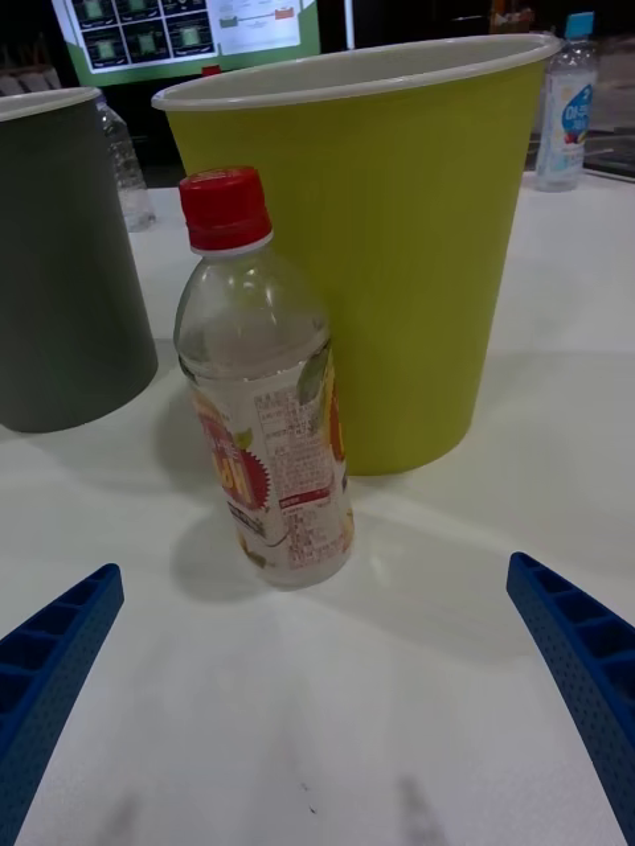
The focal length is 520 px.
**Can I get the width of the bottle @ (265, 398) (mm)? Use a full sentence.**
To grasp the bottle @ (265, 398), the gripper must open about 64 mm.

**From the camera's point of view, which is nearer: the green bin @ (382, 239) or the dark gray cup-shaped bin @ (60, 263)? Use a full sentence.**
Weighing the green bin @ (382, 239) against the dark gray cup-shaped bin @ (60, 263) for camera distance, the nearer is the green bin.

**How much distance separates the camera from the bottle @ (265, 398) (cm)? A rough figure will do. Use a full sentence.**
The bottle @ (265, 398) lies at roughly 21 cm from the camera.

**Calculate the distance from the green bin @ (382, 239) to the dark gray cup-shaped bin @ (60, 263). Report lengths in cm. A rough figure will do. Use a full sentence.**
The green bin @ (382, 239) and the dark gray cup-shaped bin @ (60, 263) sit about 25 cm from each other.

